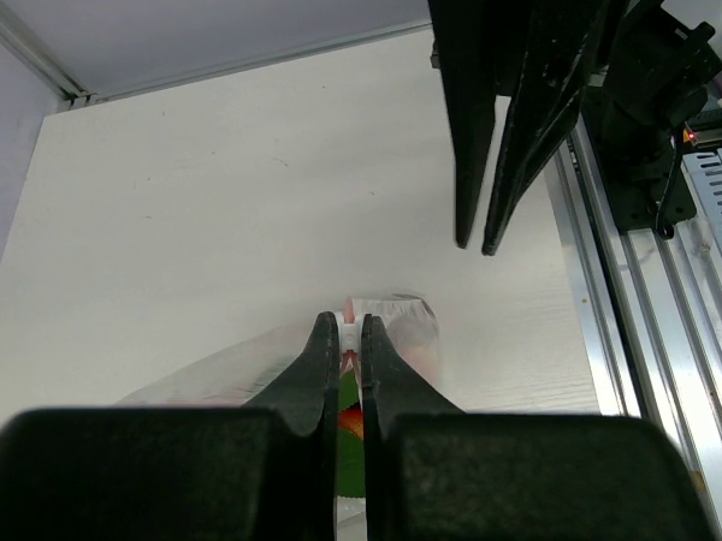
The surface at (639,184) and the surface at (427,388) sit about 47 centimeters from each other.
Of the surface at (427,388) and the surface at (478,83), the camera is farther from the surface at (478,83).
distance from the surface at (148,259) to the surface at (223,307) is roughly 13 centimeters
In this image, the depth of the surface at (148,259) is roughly 58 centimeters.
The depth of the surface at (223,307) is 52 centimeters.
